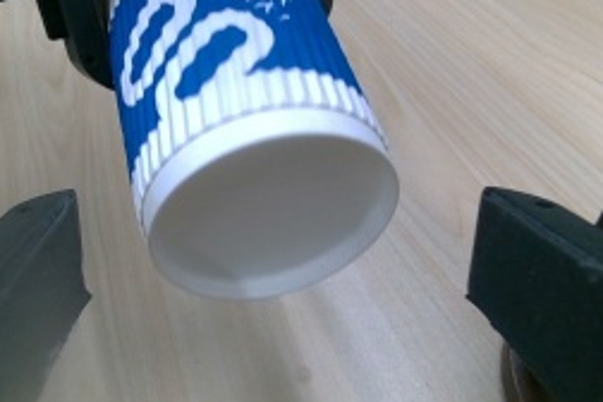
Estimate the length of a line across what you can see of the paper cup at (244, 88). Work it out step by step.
Actual span ~ 5.1 cm
Edge pixels: (122, 130), (342, 56)
Apparent span = sqrt((342 - 122)**2 + (130 - 56)**2) = 232 px
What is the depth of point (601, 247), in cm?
7.3
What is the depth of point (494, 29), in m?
0.338
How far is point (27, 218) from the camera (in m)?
0.086
